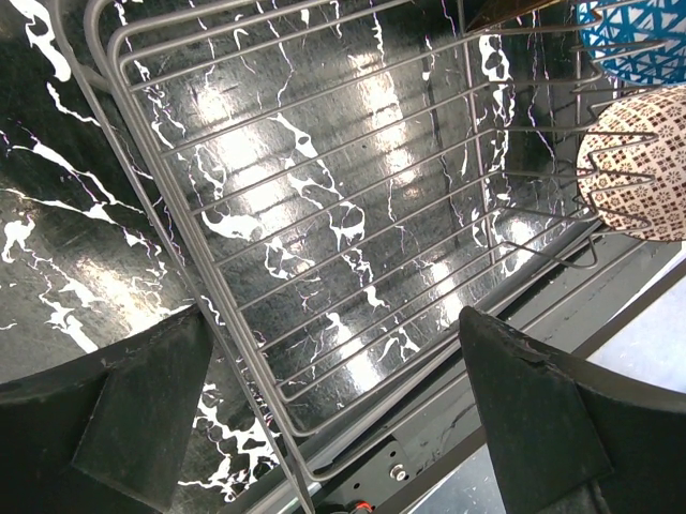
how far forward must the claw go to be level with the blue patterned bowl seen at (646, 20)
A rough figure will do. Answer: 24 cm
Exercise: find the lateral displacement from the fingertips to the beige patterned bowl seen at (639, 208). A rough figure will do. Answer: right 24 cm
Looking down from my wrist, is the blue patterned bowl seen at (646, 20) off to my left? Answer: no
